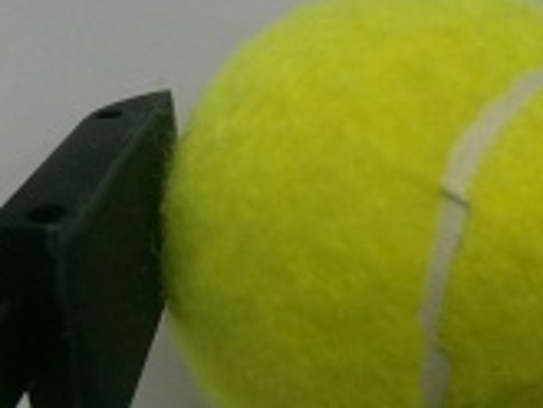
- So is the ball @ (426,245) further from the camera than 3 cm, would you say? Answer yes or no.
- Yes
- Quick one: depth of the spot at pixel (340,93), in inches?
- Around 2.5 in
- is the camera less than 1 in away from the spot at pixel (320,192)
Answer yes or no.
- No
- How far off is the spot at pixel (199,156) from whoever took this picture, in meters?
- Around 0.074 m
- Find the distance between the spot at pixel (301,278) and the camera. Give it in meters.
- Around 0.063 m
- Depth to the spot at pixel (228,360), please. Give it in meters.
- Around 0.071 m
